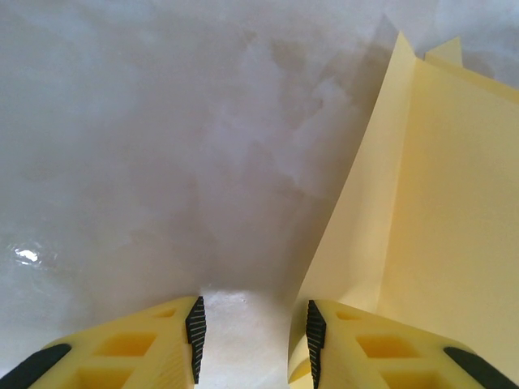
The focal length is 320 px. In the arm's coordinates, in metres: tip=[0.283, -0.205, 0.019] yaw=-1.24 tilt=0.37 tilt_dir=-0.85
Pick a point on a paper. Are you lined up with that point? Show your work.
Paper: at (446, 254)
Going straight down, the gripper lands at: (249, 299)
Offset right in the image ≈ 0.051 m
Offset up in the image ≈ 0.019 m
Image right, in the arm's axes = (cos(yaw), sin(yaw)) = (cos(-1.24), sin(-1.24)) = (0.325, -0.946)
Image up, in the arm's axes = (-sin(yaw), cos(yaw)) = (0.946, 0.325)
Move = offset right × image right + offset up × image up = 0.051 × (0.325, -0.946) + 0.019 × (0.946, 0.325) = (0.035, -0.042) m
Goal = tip + move = (0.283, -0.205) + (0.035, -0.042) = (0.318, -0.247) m
Length of the move = √(0.035² + (-0.042)²) = 0.055 m
Lined up (within 0.02 m)? 0.055 ≥ 0.02, so no
